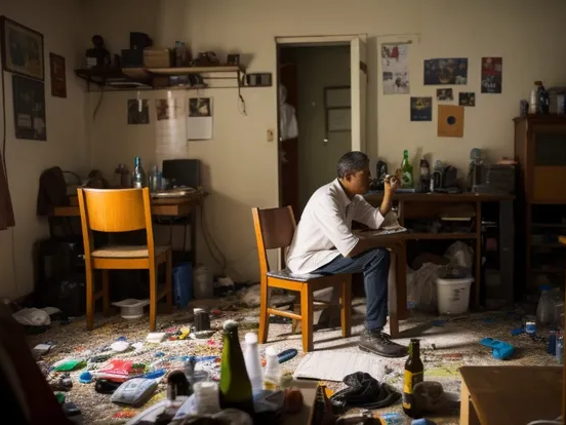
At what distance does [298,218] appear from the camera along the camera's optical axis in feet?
19.0

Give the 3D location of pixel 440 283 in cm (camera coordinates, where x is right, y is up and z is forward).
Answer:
(106, -48, 364)

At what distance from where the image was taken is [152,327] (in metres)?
3.38

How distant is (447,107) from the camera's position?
4.37 meters

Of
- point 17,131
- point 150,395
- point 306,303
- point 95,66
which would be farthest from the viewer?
point 95,66

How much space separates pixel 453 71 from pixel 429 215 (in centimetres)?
122

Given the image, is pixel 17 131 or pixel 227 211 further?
pixel 227 211

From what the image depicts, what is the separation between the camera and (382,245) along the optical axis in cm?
298

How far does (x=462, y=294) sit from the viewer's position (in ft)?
12.0

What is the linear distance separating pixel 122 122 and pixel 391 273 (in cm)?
281

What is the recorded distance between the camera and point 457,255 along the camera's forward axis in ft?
12.8

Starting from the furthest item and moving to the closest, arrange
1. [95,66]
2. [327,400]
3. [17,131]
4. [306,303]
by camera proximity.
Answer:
[95,66], [17,131], [306,303], [327,400]

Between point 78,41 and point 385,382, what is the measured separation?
3.77 m

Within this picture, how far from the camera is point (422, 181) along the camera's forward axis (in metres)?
4.29

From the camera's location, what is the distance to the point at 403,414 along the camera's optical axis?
2.15 meters

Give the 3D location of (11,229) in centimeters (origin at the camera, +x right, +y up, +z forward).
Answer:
(-182, -11, 378)

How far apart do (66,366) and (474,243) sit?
2844 millimetres

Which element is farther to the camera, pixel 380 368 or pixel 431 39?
pixel 431 39

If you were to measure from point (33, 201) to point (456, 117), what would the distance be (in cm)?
327

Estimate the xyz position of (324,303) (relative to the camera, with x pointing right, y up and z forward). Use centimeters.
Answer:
(25, -54, 328)

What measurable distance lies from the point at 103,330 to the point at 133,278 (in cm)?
64

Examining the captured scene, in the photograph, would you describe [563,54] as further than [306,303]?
Yes

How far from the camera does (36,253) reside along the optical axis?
4.03 m
